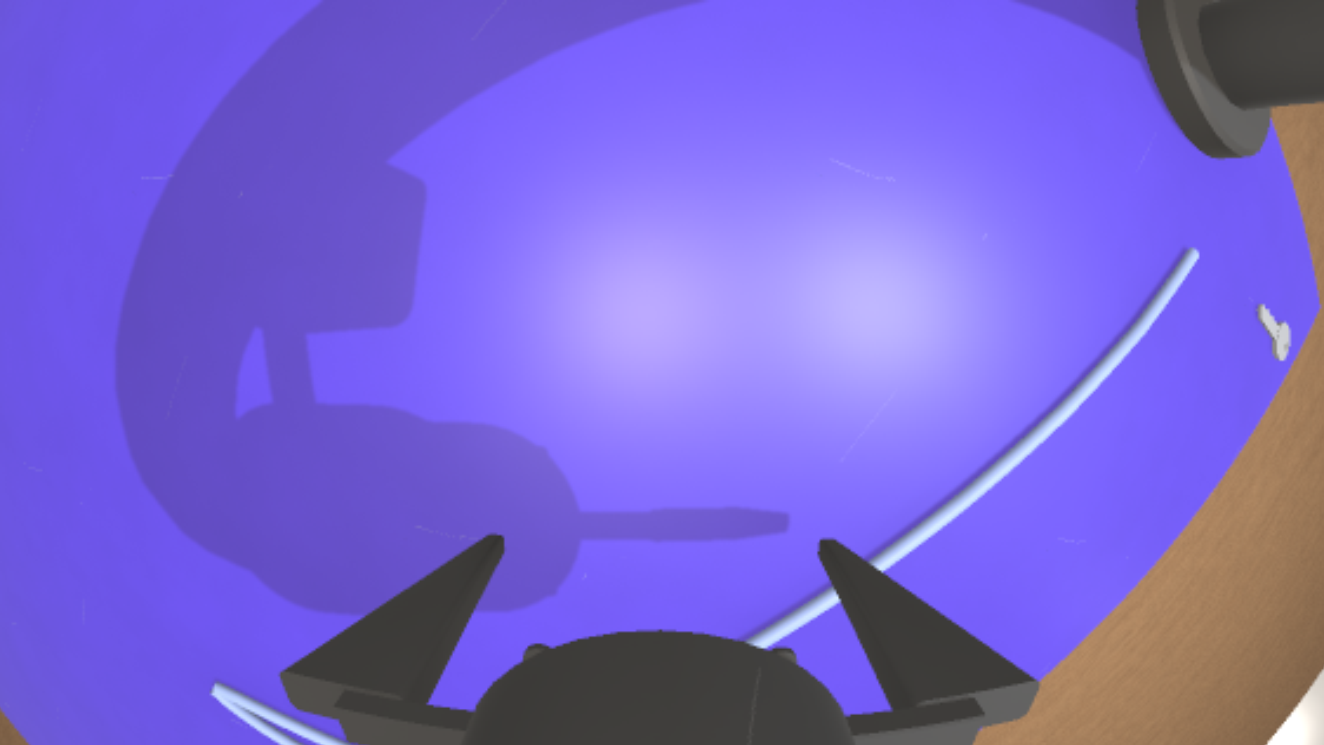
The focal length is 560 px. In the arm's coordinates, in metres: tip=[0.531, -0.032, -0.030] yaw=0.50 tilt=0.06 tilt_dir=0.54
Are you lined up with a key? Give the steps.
Key: at (1275, 331)
Going straight down, the gripper lands at: (658, 526)
Gap right in the image ≈ 0.316 m
Gap up in the image ≈ 0.082 m
Image right, in the arm's axes = (cos(yaw), sin(yaw)) = (cos(0.50), sin(0.50)) = (0.878, 0.479)
Image up, in the arm's axes = (-sin(yaw), cos(yaw)) = (-0.479, 0.878)
Move = gap right · image right + gap up · image up = 0.316 · (0.878, 0.479) + 0.082 · (-0.479, 0.878) = (0.238, 0.223) m
New position = tip + move = (0.531, -0.032) + (0.238, 0.223) = (0.769, 0.191) m
Distance to move = √(0.238² + 0.223²) = 0.326 m
Lined up (within 0.02 m)? 0.326 ≥ 0.02, so no
